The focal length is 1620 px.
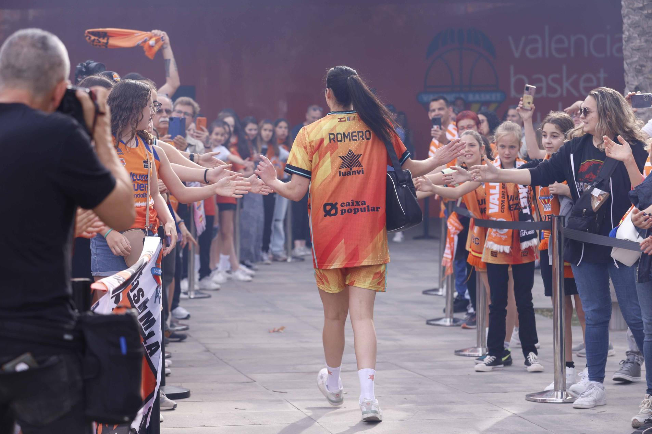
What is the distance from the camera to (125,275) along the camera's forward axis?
6.27 meters

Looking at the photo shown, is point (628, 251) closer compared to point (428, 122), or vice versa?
point (628, 251)

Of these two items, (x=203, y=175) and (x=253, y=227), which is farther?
(x=253, y=227)

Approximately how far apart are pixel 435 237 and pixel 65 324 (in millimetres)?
26379

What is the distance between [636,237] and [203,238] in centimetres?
1071

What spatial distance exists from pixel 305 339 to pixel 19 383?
9904 mm

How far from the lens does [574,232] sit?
32.5 feet

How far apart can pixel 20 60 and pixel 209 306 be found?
13194mm

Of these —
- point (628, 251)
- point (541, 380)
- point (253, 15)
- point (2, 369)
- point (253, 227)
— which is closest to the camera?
point (2, 369)

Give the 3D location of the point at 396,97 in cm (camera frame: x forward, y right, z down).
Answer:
(3281, 143, -242)

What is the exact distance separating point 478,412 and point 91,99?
17.1 ft

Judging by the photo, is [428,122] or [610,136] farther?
[428,122]

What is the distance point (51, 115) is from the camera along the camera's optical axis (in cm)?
465

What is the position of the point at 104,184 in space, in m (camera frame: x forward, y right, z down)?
(4.74, -0.65, -0.10)

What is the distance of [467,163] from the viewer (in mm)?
12681

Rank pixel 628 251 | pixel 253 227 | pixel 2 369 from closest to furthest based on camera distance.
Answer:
pixel 2 369 → pixel 628 251 → pixel 253 227

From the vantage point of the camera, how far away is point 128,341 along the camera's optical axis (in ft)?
16.0

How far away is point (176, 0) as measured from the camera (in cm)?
3091

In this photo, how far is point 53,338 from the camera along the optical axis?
468 cm

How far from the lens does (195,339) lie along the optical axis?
563 inches

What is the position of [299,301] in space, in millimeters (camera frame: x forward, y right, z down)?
(18444, -300, 964)

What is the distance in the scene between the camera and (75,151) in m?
4.64

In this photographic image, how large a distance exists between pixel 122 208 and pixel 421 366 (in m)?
7.57
